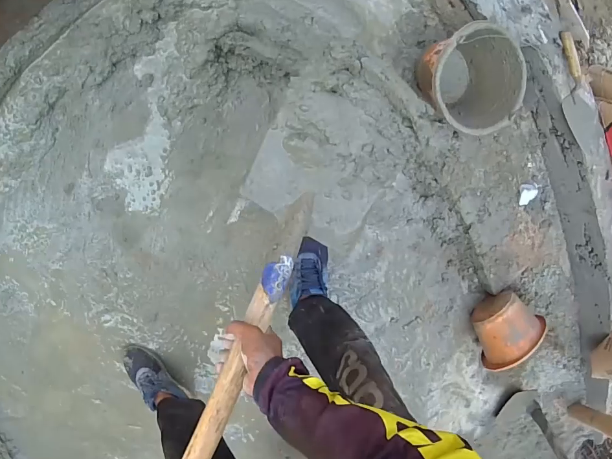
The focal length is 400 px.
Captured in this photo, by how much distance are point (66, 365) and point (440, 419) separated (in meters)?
1.306

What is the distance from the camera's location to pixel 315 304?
0.883m

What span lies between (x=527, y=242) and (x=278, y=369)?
983 millimetres

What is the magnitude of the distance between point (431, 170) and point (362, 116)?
0.419 meters

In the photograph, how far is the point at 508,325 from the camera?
3.365 feet

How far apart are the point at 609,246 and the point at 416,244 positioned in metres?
0.632

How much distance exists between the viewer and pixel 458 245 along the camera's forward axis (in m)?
1.104

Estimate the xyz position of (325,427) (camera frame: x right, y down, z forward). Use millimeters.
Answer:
(24, 205, 379)

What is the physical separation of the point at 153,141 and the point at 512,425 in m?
1.812

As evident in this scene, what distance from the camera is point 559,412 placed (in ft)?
4.923

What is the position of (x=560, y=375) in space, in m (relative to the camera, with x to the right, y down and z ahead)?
(1.110, 0.571, 1.368)

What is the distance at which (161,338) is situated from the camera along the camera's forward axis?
100.5 cm

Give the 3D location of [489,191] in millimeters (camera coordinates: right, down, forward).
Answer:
(515, -116, 1031)

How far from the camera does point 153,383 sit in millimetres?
915

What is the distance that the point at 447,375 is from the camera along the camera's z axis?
1.256m

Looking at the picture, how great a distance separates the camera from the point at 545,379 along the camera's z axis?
139.0cm

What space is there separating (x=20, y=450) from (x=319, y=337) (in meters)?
1.175

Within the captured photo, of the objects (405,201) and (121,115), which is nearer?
(121,115)

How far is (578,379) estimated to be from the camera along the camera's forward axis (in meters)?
1.318
